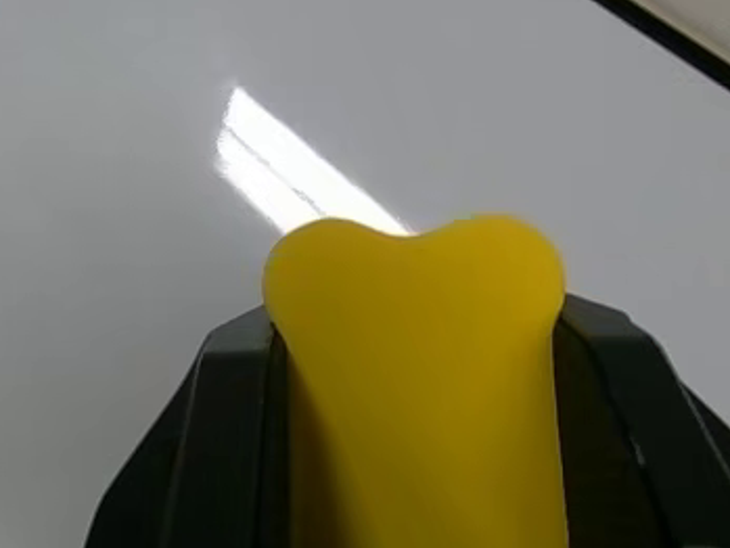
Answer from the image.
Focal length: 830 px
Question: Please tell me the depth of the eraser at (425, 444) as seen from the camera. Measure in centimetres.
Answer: Roughly 8.5 cm.

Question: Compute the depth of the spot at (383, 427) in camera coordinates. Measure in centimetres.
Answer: Roughly 8.5 cm.

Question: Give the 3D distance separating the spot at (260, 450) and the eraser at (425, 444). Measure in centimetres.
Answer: Roughly 2.2 cm.

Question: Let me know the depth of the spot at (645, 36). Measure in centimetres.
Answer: Roughly 17.4 cm.

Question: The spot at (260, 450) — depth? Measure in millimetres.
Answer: Roughly 69 mm.

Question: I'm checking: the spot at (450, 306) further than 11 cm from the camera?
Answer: Nope.

